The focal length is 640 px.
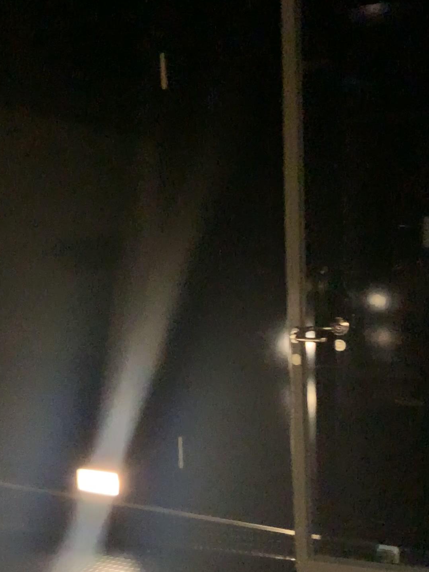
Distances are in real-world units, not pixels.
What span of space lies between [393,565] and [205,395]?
1113 mm

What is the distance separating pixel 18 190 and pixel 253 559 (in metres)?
2.22

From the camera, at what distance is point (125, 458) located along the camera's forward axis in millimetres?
3317

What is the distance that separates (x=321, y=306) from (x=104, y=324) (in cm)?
117

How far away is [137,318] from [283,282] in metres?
0.82

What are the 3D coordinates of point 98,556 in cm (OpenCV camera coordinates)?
(-58, 135, 320)

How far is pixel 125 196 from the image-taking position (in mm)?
3130

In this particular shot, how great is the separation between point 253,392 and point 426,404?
0.79 metres

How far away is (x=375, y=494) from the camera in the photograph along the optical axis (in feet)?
9.06

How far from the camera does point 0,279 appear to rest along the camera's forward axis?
3.56m

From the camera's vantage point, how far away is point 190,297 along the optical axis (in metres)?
3.07

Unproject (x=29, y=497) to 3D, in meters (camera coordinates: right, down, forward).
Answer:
(-1.05, 1.20, 3.66)

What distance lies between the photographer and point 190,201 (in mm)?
3020

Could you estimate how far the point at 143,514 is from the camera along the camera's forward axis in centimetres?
333

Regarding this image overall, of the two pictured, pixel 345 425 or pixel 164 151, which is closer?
pixel 345 425

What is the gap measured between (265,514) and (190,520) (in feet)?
1.37

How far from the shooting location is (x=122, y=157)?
3.15 m

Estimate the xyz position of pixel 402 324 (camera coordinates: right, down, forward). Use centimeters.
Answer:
(78, 16, 263)

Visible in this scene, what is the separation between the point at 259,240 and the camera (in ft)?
9.44

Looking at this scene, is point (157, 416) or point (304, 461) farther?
point (157, 416)
